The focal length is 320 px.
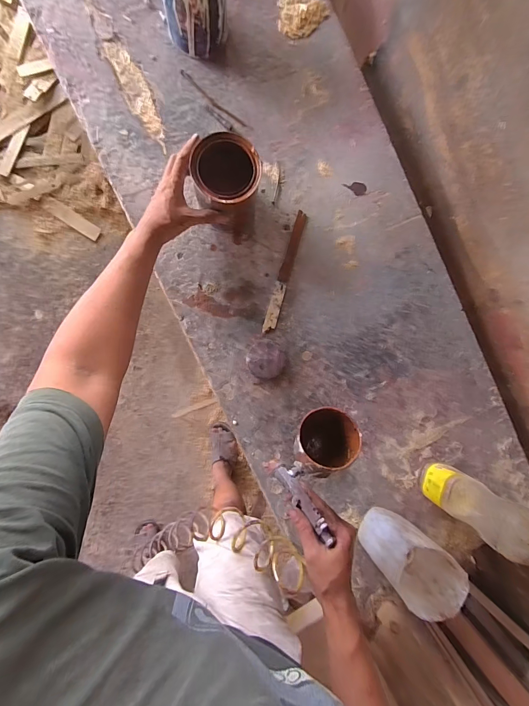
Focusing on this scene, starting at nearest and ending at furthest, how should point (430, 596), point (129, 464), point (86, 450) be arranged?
1. point (86, 450)
2. point (430, 596)
3. point (129, 464)

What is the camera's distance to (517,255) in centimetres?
59.6

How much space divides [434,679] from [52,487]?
169.6 centimetres

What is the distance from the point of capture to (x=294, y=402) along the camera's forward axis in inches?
25.42

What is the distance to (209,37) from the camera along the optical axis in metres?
0.561

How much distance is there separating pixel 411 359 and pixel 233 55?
2.299 ft

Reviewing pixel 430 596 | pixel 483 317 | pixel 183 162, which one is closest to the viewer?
pixel 183 162

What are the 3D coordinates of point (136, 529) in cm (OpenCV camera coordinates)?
(-55.6, 76.8, 138.2)

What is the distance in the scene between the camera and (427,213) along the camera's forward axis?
2.537 feet

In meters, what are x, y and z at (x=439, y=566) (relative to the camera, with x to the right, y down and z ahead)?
(0.320, 0.390, 0.581)

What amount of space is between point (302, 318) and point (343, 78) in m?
0.492

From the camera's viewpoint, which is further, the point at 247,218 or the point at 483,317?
the point at 483,317

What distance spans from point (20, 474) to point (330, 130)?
0.754m

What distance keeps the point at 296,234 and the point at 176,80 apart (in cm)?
36.7

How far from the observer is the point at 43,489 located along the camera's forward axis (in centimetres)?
23.9

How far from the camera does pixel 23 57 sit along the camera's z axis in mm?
1243

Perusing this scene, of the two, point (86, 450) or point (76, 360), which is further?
point (76, 360)

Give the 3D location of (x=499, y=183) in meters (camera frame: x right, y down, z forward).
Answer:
(0.428, -0.309, 0.579)

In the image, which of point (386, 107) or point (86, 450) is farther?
point (386, 107)

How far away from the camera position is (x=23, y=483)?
233 millimetres

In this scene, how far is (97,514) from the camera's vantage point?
1.298 m

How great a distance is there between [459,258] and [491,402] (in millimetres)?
333

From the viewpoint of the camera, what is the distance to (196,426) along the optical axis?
1.408 meters
